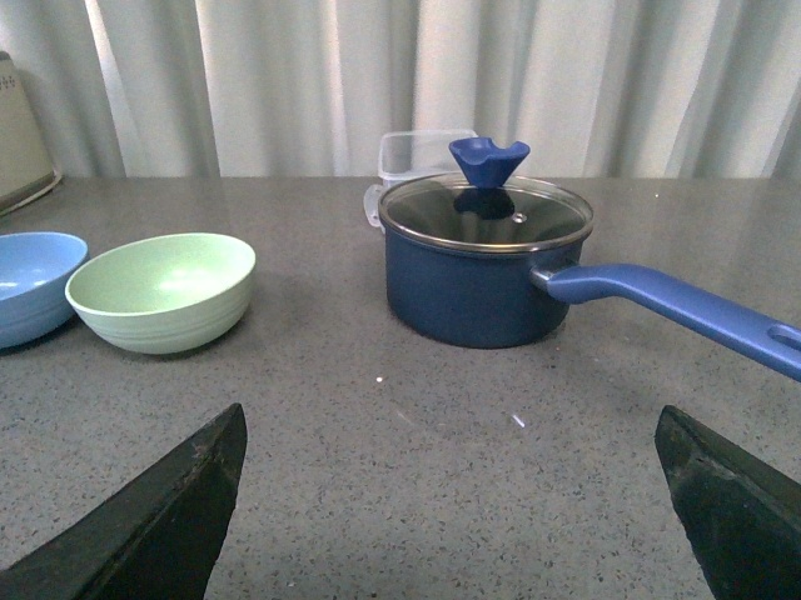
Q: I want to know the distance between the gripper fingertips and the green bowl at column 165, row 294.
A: around 396 millimetres
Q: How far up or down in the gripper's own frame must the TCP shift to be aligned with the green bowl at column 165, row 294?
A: down: 138 millimetres
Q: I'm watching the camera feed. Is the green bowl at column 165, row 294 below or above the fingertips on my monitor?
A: above
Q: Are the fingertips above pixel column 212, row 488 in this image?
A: yes
